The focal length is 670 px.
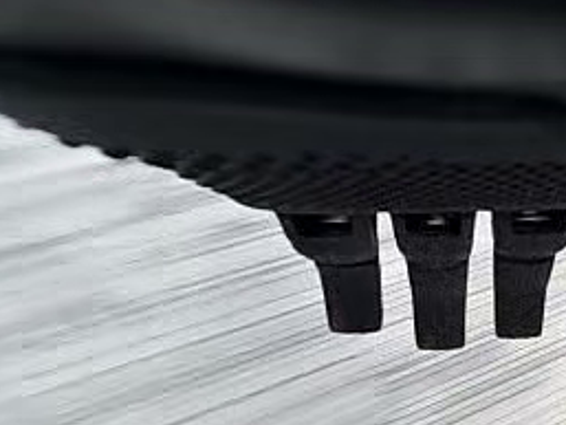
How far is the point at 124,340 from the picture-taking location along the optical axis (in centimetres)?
60.5

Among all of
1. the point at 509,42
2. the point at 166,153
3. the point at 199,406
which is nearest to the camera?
the point at 509,42

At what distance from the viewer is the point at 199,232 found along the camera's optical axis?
25.18 inches

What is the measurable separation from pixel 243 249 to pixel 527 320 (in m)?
0.490

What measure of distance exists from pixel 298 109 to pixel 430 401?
59.6 centimetres

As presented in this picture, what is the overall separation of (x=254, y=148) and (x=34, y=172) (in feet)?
1.979

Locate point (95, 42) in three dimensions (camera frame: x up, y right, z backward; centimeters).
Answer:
(1.4, -1.4, -6.3)

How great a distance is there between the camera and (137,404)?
59.0cm

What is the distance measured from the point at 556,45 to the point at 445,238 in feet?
0.224

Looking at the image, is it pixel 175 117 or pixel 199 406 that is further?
pixel 199 406

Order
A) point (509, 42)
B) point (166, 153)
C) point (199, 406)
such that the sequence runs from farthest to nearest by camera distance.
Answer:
point (199, 406)
point (166, 153)
point (509, 42)

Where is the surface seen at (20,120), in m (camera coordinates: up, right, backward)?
(0.008, -0.023, -0.073)

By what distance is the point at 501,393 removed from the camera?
612mm

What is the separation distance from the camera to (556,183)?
7.2 centimetres

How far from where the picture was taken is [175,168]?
8.4 centimetres

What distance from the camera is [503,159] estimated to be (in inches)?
2.65

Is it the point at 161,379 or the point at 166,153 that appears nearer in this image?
the point at 166,153

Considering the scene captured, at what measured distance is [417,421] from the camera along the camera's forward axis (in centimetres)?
60.6

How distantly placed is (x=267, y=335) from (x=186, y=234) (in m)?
0.114

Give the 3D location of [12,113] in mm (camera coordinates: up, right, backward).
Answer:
(9, -24, -72)

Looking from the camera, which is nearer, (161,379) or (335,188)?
(335,188)

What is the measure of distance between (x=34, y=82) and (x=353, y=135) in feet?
0.089

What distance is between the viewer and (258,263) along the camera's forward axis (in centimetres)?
63.6
